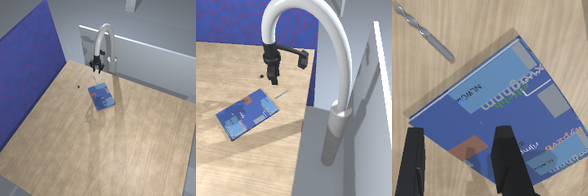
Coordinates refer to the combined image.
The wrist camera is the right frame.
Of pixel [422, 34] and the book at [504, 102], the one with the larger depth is the book at [504, 102].
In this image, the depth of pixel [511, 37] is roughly 0.24 meters.
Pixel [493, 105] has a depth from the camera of 0.28 meters.
